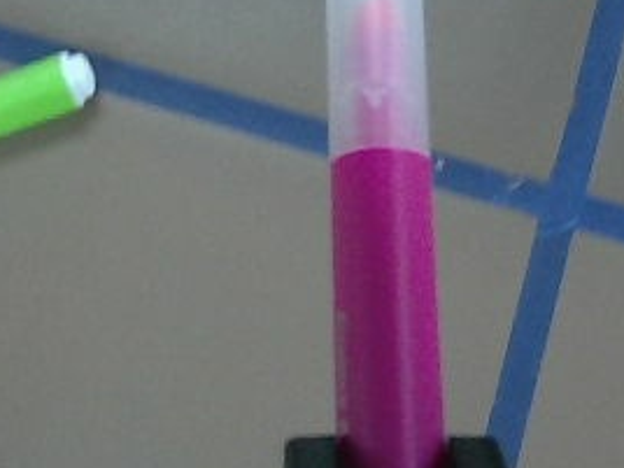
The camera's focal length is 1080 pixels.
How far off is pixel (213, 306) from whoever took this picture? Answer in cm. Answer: 29.6 cm
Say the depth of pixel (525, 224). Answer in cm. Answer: 29.6 cm
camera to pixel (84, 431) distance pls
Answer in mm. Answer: 294 mm
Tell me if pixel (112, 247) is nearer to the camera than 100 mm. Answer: no
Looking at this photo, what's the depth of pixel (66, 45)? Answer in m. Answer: 0.303 m
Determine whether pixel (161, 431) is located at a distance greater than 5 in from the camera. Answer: yes
